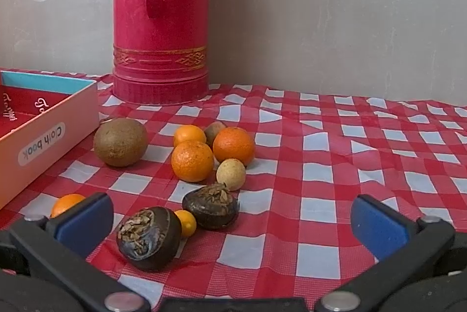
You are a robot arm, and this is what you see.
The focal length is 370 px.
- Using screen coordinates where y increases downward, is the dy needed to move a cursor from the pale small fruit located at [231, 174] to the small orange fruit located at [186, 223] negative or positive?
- positive
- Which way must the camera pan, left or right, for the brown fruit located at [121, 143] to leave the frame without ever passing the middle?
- right
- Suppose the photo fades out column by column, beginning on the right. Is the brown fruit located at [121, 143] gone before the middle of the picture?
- no
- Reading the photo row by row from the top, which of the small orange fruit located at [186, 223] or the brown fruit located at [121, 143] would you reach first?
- the brown fruit
